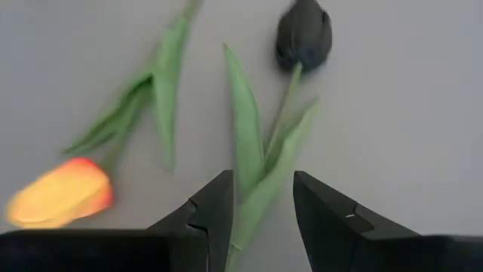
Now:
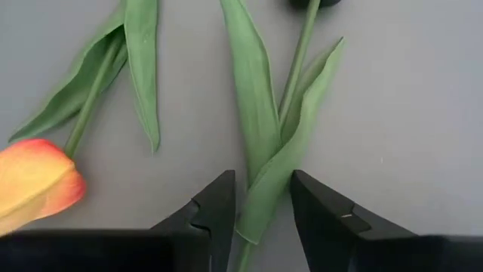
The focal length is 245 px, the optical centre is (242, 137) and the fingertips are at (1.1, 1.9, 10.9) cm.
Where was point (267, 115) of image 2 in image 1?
[255, 154]
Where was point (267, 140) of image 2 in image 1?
[254, 173]
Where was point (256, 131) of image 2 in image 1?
[246, 165]
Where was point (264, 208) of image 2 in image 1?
[251, 222]
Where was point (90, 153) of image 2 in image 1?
[122, 169]
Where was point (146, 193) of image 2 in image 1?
[162, 202]
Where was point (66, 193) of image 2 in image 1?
[101, 198]
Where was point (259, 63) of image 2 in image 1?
[251, 116]
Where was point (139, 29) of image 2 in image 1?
[165, 78]
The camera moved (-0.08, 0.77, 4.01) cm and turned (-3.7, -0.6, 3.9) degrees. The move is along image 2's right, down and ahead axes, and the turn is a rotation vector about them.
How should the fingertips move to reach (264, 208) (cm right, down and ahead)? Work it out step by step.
Same point in image 1: (251, 222)
Lens distortion: small
Without the rotation = (251, 222) rotated by (3.7, 0.6, -3.9) degrees = (258, 204)
Shift in x = 258 − 264 = -6 px, too small to triangulate
Depth ≈ 10.5 cm
Right of the camera = (x − centre x) × depth ÷ focal length = (264 − 242) × 10.5 ÷ 245 = 0.9 cm
Down from the camera = (y − centre y) × depth ÷ focal length = (208 − 137) × 10.5 ÷ 245 = 3.0 cm
Offset = (right, down, depth) − fingertips = (0.9, 3.0, 10.5) − (1.1, 1.9, 10.9) = (-0.2, 1.1, -0.4) cm
Between the fingers? yes
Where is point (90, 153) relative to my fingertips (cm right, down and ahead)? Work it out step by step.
Same point in image 1: (122, 169)
Lens distortion: small
Without the rotation = (122, 169) rotated by (3.7, 0.6, -3.9) degrees = (128, 161)
Shift in x = 128 − 90 = 38 px
Pixels from centre = 128 − 242 = -114 px
Depth = (focal length × move right − pixels from centre × move ahead) ÷ shift = (245 × (-0.08) − (-114) × 4.01) ÷ 38 = (-19.6 − (-457.14)) ÷ 38 = 437.54 ÷ 38 = 11.5 cm
Right of the camera = (x − centre x) × depth ÷ focal length = (90 − 242) × 11.5 ÷ 245 = -7.1 cm
Down from the camera = (y − centre y) × depth ÷ focal length = (153 − 137) × 11.5 ÷ 245 = 0.8 cm
Offset = (right, down, depth) − fingertips = (-7.1, 0.8, 11.5) − (1.1, 1.9, 10.9) = (-8.2, -1.1, 0.6) cm
Between the fingers? no
